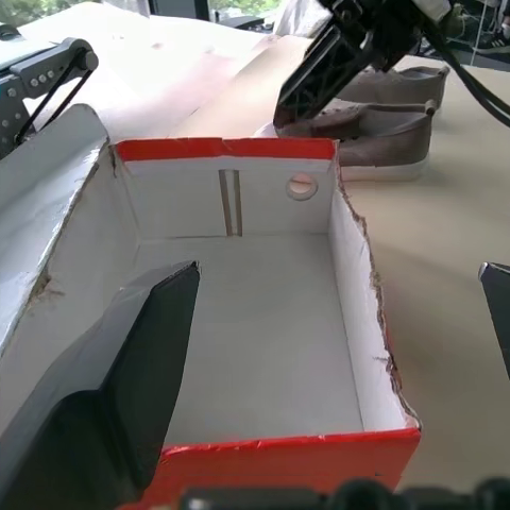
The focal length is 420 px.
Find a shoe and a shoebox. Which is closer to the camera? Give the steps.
Shoe: at (384, 138), depth ≈ 36.9 cm
Shoebox: at (227, 202), depth ≈ 29.7 cm
Comparison: 29.7 < 36.9
Closer to the camera: shoebox
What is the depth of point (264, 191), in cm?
29.4
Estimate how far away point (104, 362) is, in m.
0.06
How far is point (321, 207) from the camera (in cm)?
30.7
